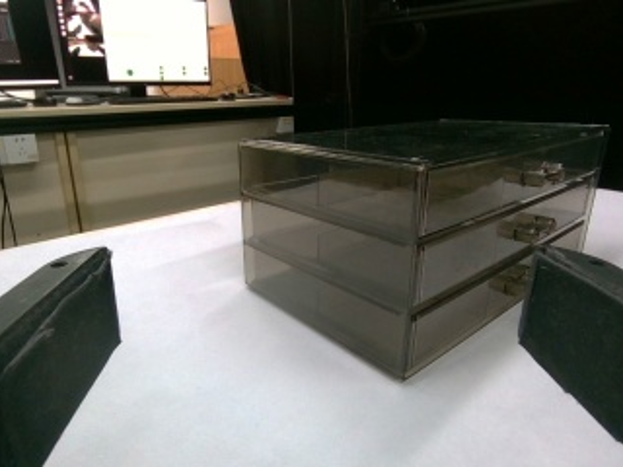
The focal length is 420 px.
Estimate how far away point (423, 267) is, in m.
0.19
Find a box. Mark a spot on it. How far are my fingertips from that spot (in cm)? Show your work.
Where the fingertips would meet: pixel (312, 261), depth: about 11.4 cm
Box: pixel (419, 234), depth: about 18.1 cm
Ahead = object depth - fingertip depth = 18.1 - 11.4 = 6.7 cm
Right of the fingertips: about 5.2 cm
Down from the fingertips: about -0.7 cm
Distance = sqrt(ahead^2 + right^2 + down^2) = sqrt(6.7^2 + 5.2^2 + (-0.7)^2) = 8.5 cm
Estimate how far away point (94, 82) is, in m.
1.16
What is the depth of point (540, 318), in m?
0.08
